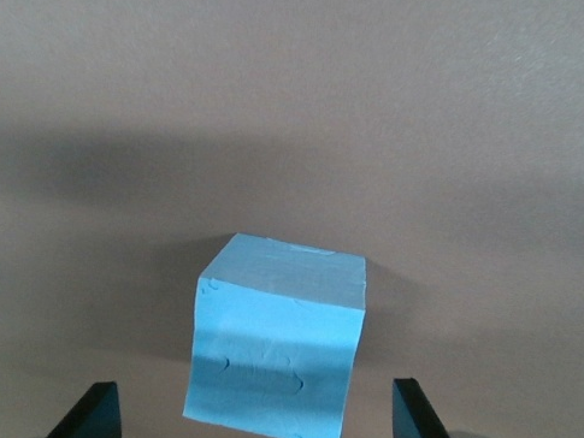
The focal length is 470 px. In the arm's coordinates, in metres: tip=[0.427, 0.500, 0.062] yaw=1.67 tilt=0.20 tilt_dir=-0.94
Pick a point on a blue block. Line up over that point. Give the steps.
Blue block: pixel (278, 306)
Where the gripper would land: (257, 393)
Offset right in the image: about 0.009 m
Offset up in the image: about 0.035 m
Image right, in the arm's axes = (cos(yaw), sin(yaw)) = (cos(1.67), sin(1.67)) = (-0.099, 0.995)
Image up, in the arm's axes = (-sin(yaw), cos(yaw)) = (-0.995, -0.099)
Move = offset right * image right + offset up * image up = 0.009 * (-0.099, 0.995) + 0.035 * (-0.995, -0.099) = (-0.036, 0.005) m
New position = tip + move = (0.427, 0.500) + (-0.036, 0.005) = (0.391, 0.505) m
Distance to move = sqrt((-0.036)^2 + 0.005^2) = 0.036 m
Already lined up (within 0.02 m)? 0.036 >= 0.02, so no
